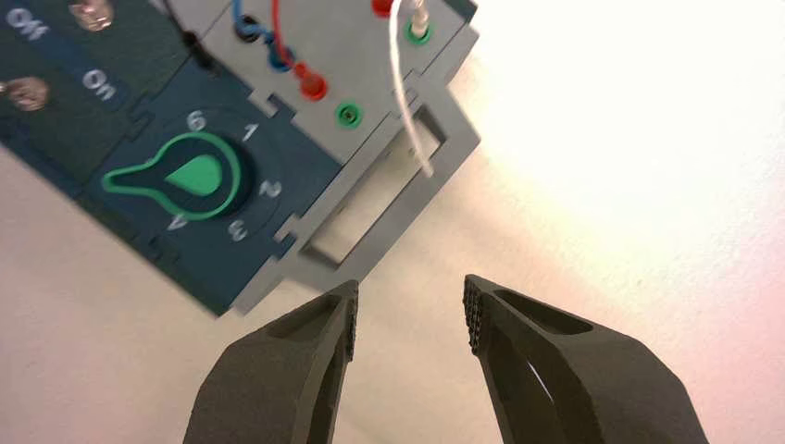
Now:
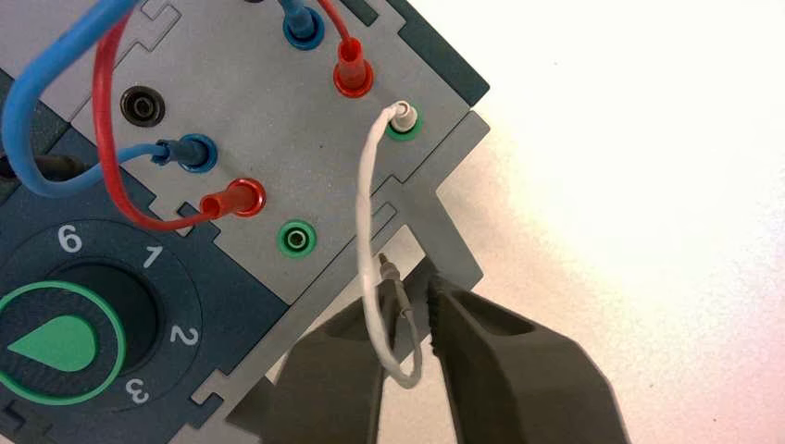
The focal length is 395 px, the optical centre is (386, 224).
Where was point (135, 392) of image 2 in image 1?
[236, 231]
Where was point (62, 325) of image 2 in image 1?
[202, 161]
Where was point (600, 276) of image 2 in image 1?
[586, 187]
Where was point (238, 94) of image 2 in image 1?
[309, 19]
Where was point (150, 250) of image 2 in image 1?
[248, 128]
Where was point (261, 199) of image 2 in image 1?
[324, 88]
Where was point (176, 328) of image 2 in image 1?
[265, 184]
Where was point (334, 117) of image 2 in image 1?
[372, 31]
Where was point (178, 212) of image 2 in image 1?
[268, 99]
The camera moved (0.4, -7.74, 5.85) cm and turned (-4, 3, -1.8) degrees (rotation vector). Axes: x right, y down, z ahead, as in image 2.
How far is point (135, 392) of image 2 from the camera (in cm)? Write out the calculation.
In image 1: (236, 231)
Lens distortion: small
Corrected for the turn = (236, 231) rotated by (4, -3, 1.8) degrees = (212, 198)
Parallax in y = 198 - 392 = -194 px
Pixels from centre = 198 - 224 = -26 px
Depth = (focal length × move down - pixels from centre × move ahead) / parallax = (395 × (-7.74) - (-26) × 5.85) / (-194) = (-3057.3 - (-152.1)) / (-194) = -2905.2 / (-194) = 15.0 cm
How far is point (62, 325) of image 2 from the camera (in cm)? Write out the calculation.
In image 1: (202, 161)
Lens distortion: small
Corrected for the turn = (202, 161) rotated by (4, -3, 1.8) degrees = (176, 124)
Parallax in y = 124 - 325 = -201 px
Pixels from centre = 124 - 224 = -100 px
Depth = (focal length × move down - pixels from centre × move ahead) / parallax = (395 × (-7.74) - (-100) × 5.85) / (-201) = (-3057.3 - (-585)) / (-201) = -2472.3 / (-201) = 12.3 cm
